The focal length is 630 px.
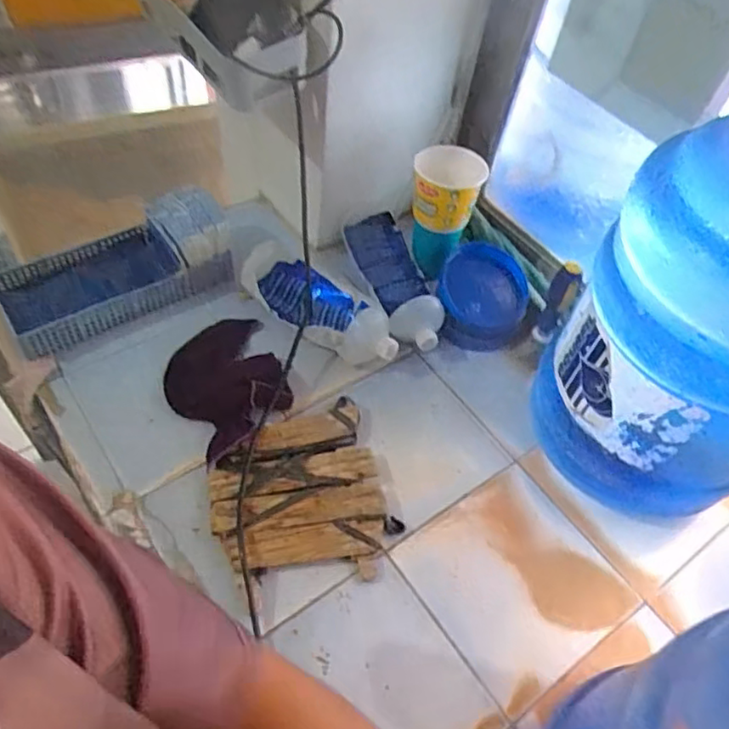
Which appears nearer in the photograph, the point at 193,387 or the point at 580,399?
the point at 580,399

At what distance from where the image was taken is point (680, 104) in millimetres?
699

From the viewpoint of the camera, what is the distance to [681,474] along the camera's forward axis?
2.076 ft

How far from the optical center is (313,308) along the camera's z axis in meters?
0.87

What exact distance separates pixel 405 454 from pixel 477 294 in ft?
0.84

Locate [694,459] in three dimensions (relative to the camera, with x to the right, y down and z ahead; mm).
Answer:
(318, 91, 606)

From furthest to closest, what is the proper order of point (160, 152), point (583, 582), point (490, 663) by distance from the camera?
point (160, 152) → point (583, 582) → point (490, 663)

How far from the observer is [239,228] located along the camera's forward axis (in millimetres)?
987

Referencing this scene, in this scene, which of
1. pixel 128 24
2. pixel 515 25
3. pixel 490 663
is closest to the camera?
pixel 490 663

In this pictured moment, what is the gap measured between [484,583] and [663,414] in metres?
0.26

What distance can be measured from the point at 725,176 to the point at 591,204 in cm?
34.9

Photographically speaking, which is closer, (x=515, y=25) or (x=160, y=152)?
(x=515, y=25)

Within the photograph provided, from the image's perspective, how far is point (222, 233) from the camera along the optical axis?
82.4cm

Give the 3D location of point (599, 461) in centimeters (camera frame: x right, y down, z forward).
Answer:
(25.2, 10.4, 67.6)

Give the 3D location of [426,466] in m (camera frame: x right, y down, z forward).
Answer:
(0.074, 0.122, 0.748)

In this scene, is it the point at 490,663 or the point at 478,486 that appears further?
the point at 478,486

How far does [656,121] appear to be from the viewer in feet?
2.41

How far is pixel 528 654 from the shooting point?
63.7cm

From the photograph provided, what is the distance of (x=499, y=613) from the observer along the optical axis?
0.66m

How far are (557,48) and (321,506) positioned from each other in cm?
63.0

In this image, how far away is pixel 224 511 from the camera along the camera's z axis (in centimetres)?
67.0

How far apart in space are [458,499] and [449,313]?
254 mm

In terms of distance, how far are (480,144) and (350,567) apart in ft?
2.06
